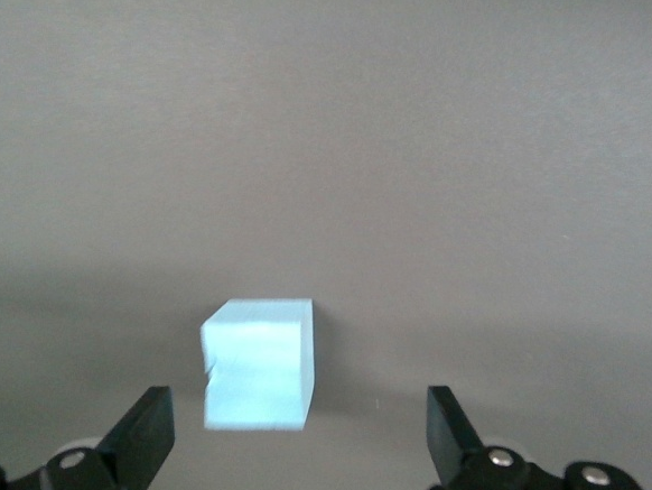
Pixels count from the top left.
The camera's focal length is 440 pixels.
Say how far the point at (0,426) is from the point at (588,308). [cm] Approx. 43 cm.
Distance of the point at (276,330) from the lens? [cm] Approx. 24 cm.
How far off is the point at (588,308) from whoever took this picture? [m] Approx. 0.30 m.
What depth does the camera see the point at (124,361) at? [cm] Approx. 30 cm.
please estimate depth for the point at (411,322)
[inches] Approx. 12 in.
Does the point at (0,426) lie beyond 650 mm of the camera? No.
